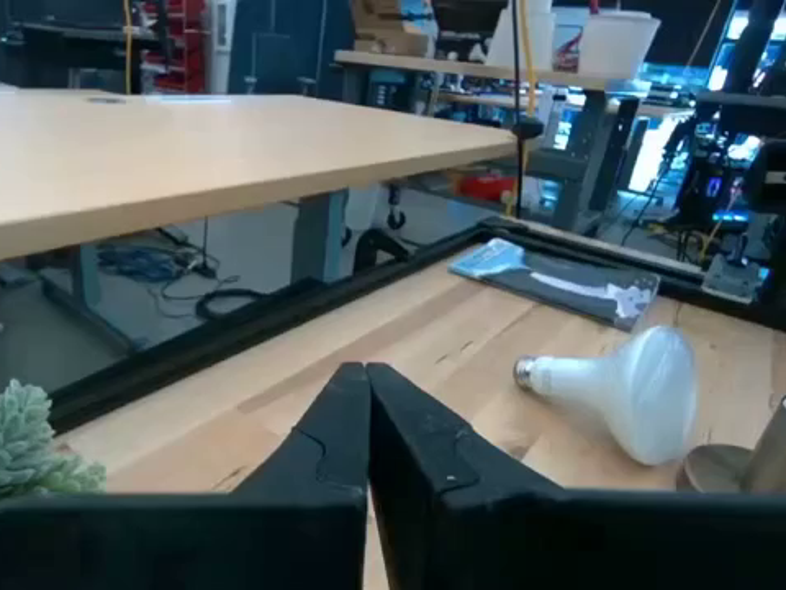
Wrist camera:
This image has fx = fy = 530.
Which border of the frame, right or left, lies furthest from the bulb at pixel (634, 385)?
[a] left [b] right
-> [a] left
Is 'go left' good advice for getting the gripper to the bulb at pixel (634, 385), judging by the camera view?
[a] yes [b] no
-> [b] no
